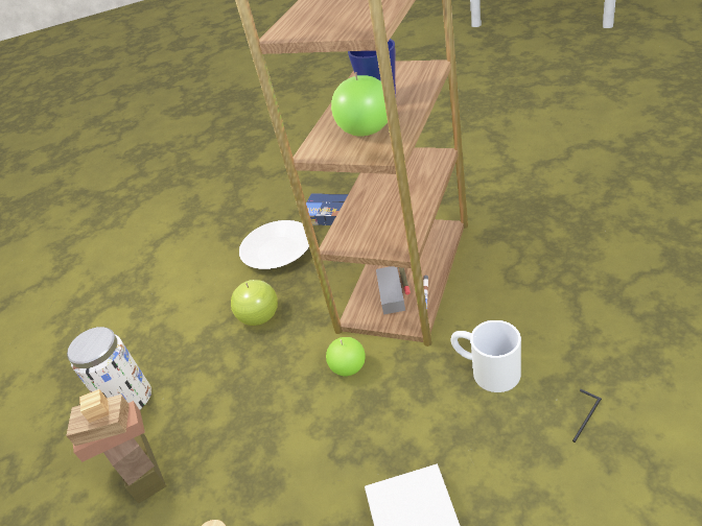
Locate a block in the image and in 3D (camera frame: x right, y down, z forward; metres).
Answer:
[390,290], at (0.066, 0.046, 1.028)

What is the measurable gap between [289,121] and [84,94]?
2.739 feet

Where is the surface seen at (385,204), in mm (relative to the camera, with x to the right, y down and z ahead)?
(56, -94, 982)

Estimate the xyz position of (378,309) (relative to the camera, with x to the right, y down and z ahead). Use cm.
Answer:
(4.7, 7.8, 103.7)

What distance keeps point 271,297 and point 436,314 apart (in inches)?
11.00

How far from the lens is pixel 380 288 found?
1.04 meters

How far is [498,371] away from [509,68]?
1044 mm

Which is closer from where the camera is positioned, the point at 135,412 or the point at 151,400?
the point at 135,412

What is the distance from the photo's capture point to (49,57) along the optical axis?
7.770ft

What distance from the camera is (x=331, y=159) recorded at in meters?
0.80

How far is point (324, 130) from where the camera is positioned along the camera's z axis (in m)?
0.86

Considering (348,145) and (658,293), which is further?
(658,293)

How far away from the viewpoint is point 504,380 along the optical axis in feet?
2.85

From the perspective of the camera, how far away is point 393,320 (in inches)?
39.81

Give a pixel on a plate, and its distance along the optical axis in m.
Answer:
(274, 244), 1.236 m

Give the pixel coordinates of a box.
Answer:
(325, 208)

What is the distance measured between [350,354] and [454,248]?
0.31 m

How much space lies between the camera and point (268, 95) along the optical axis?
746 mm

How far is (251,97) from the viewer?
5.841 feet
